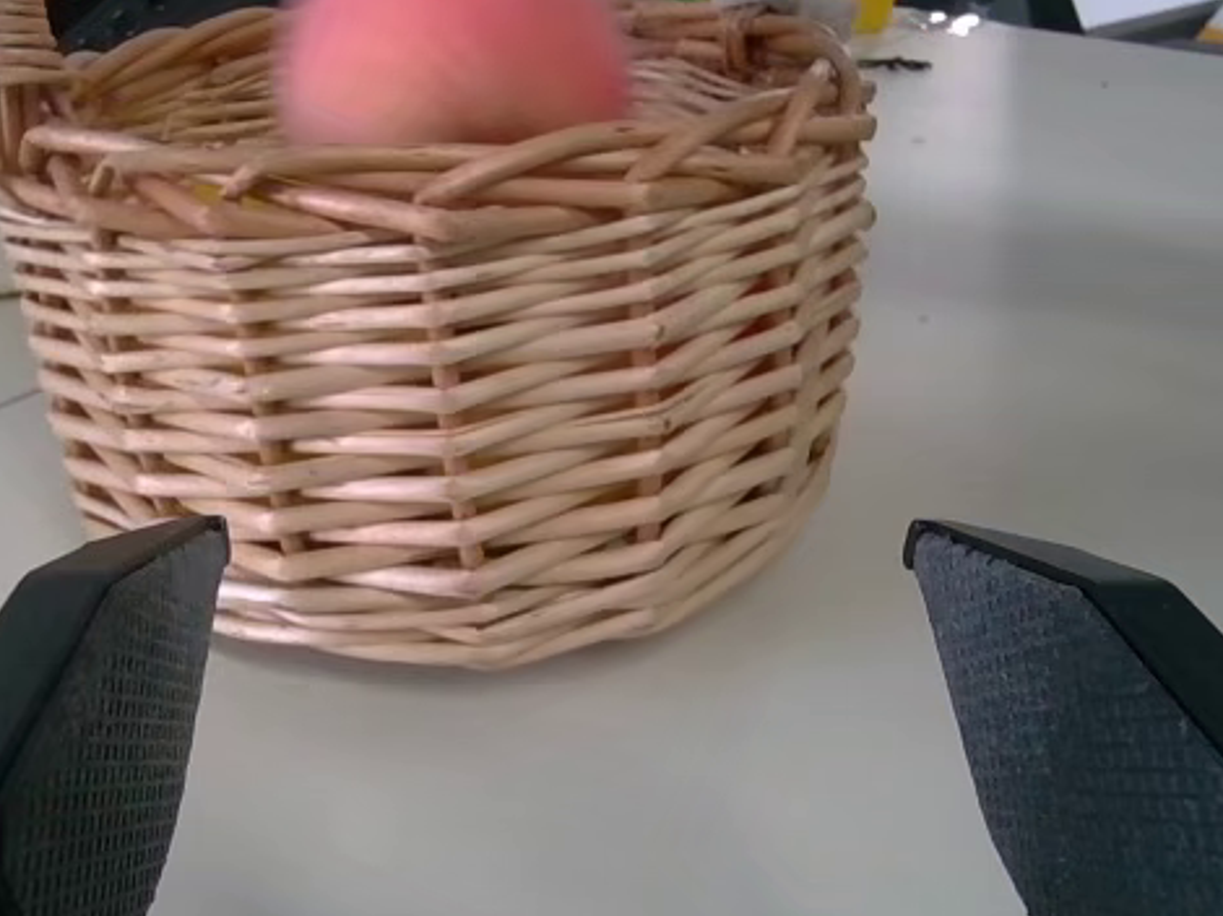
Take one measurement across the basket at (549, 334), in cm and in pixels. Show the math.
Actual size ~ 17.8 cm
Edges: (5, 245), (845, 383)
Size in the image = sqrt((845 - 5)**2 + (383 - 245)**2) = 851 px
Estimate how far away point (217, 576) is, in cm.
10.5
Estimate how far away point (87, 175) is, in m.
0.190
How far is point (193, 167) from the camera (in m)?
0.172
